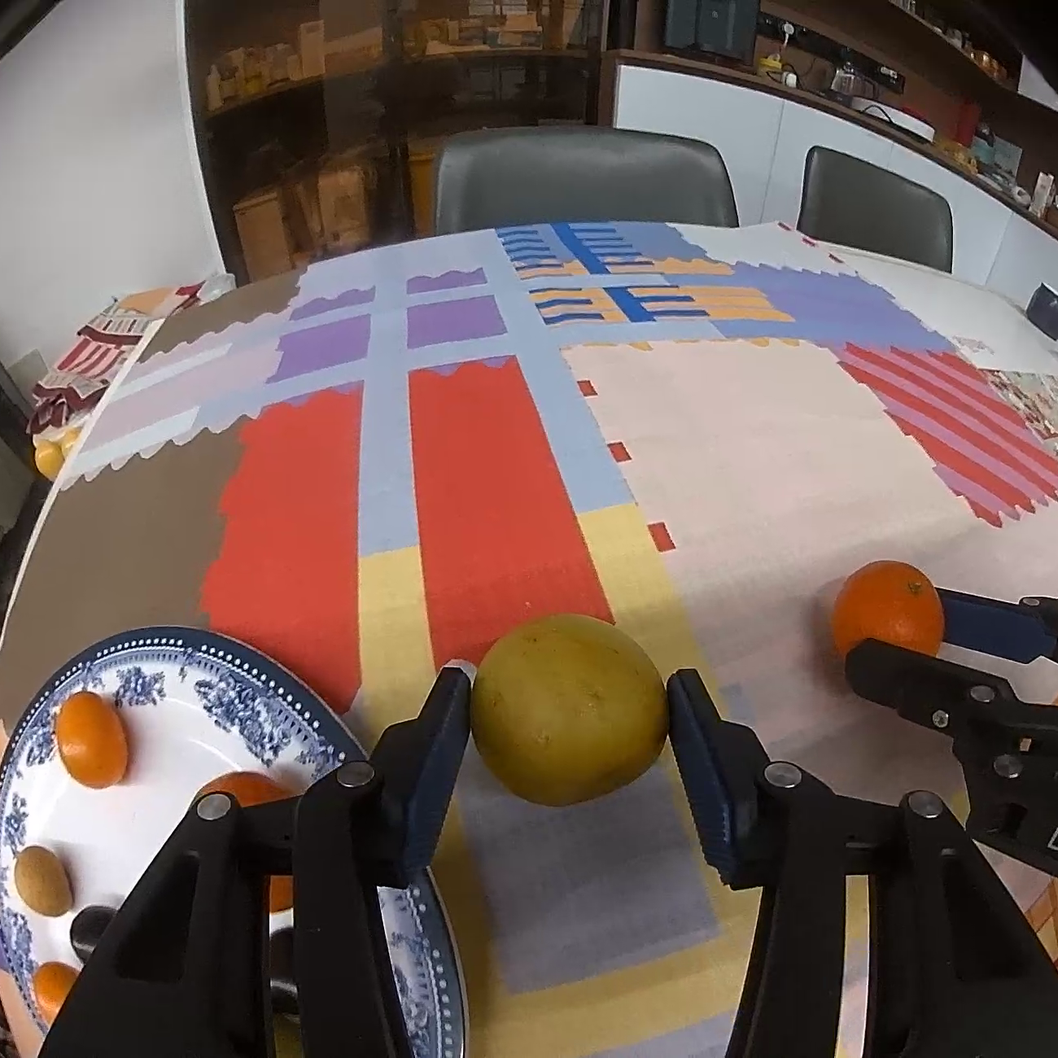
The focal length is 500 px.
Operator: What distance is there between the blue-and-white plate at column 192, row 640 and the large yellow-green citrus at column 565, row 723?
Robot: 13.8 centimetres
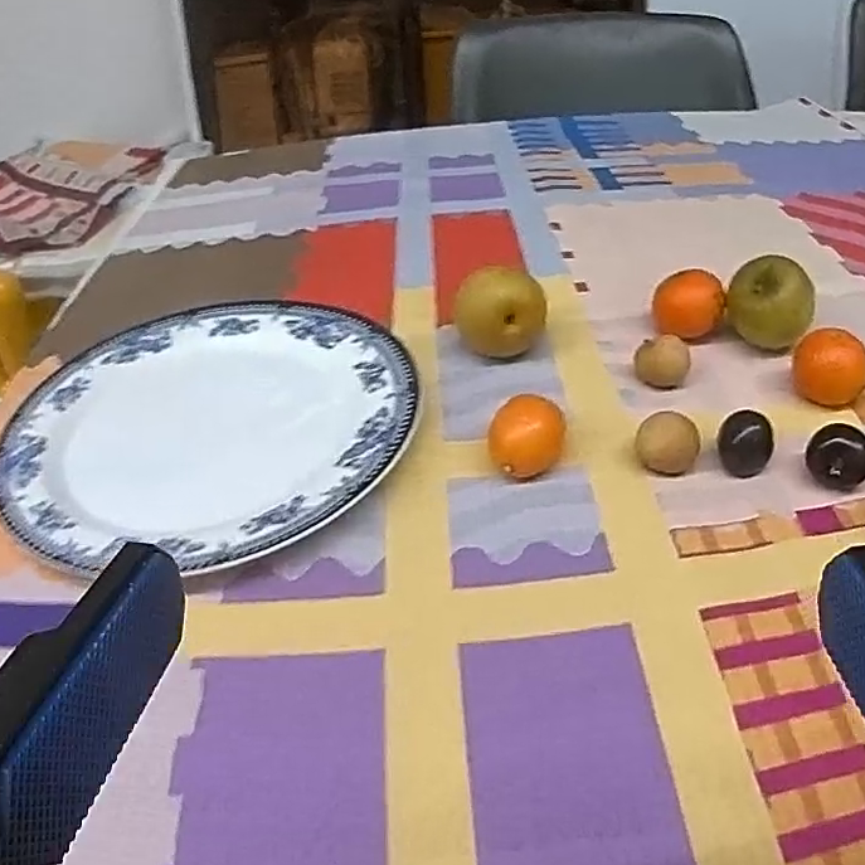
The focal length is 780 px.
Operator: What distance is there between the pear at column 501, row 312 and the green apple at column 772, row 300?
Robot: 14.1 centimetres
